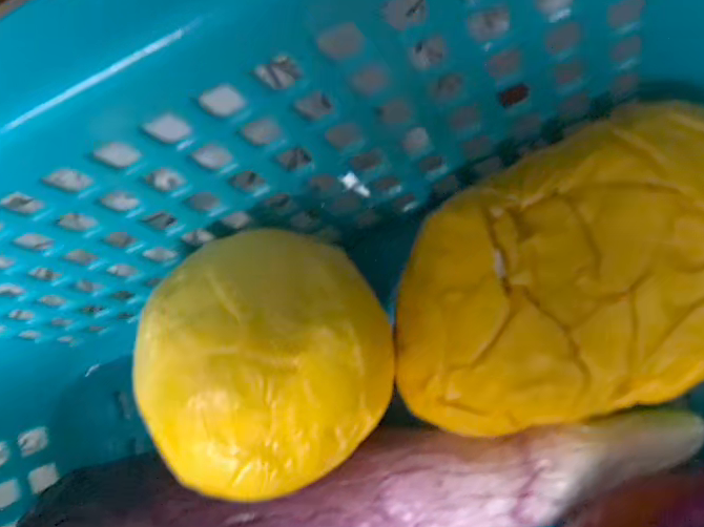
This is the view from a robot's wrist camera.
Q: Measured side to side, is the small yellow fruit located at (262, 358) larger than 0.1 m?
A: No.
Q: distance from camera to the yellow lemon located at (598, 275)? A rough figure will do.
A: 0.13 m.
